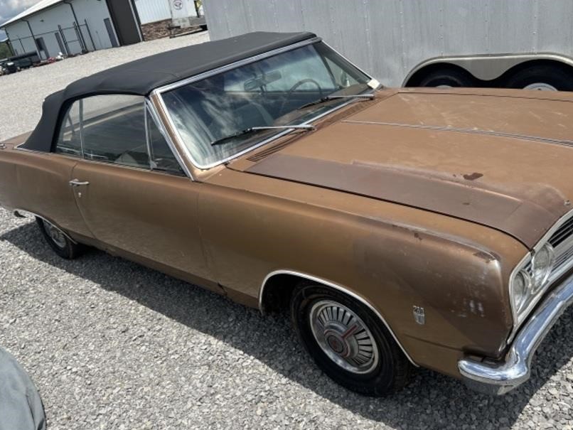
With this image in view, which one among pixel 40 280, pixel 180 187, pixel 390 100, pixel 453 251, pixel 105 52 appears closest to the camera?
pixel 453 251

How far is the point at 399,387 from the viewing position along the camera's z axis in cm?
250

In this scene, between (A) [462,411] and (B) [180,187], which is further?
(B) [180,187]

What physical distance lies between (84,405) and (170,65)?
2.17 meters

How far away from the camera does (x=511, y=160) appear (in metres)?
2.47

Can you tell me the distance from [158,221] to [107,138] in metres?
0.89

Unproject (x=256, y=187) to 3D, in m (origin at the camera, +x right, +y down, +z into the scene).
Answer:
(-0.15, -0.14, 2.67)

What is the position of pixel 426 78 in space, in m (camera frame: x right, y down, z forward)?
(1.49, -1.45, 5.60)

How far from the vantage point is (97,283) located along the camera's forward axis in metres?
4.35

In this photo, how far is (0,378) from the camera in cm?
312

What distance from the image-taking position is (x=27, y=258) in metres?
5.11

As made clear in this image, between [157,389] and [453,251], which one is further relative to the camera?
[157,389]

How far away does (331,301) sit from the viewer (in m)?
2.49

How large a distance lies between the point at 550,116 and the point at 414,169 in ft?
3.41

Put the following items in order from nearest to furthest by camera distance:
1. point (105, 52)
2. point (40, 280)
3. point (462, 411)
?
point (462, 411), point (40, 280), point (105, 52)

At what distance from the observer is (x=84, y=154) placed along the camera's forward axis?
379cm

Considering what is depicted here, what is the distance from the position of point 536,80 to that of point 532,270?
11.5ft

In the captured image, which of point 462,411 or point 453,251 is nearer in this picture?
point 453,251

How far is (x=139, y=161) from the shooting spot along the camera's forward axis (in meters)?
3.32

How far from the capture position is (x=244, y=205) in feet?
8.64

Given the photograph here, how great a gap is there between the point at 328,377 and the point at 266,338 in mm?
558

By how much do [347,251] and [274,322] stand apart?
1.33 metres

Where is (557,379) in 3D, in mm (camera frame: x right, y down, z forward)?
(1325, 802, 2546)
